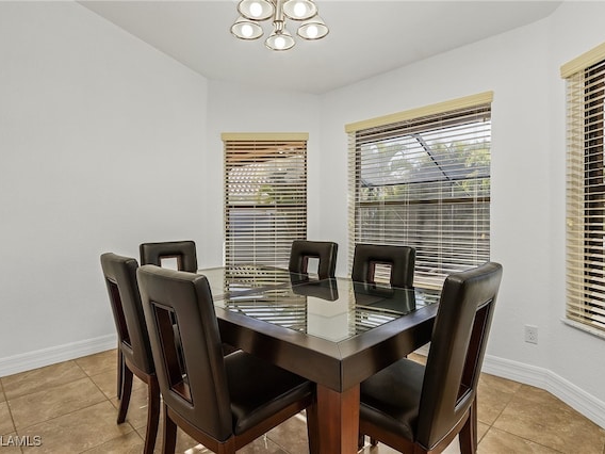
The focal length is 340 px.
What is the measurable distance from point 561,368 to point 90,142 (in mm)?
4017

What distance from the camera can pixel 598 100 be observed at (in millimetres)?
2081

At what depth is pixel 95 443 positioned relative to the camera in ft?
5.80

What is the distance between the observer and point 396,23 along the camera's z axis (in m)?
2.59

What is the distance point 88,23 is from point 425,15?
2.77 m

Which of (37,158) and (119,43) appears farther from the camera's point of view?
(119,43)

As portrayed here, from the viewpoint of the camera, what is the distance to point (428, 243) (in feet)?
10.1

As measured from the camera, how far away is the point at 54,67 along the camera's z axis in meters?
2.73

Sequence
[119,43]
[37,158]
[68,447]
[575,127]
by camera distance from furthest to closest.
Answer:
[119,43], [37,158], [575,127], [68,447]

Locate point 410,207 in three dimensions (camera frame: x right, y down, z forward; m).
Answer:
(1.04, -0.19, 3.22)

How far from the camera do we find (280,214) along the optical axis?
12.9ft

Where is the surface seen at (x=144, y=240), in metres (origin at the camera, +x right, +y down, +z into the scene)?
(-1.55, 0.13, 3.34)

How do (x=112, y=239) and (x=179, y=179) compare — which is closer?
(x=112, y=239)

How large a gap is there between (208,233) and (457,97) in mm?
2888

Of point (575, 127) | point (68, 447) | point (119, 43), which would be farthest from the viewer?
point (119, 43)

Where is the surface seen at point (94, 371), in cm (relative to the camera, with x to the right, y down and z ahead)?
(-160, 111, 262)

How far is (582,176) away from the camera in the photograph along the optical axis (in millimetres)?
2154

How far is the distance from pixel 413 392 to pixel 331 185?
273 cm

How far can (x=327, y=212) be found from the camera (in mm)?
3866

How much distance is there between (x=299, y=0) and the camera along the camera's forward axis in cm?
176

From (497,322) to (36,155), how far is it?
3810mm

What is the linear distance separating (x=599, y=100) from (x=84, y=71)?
3.84m
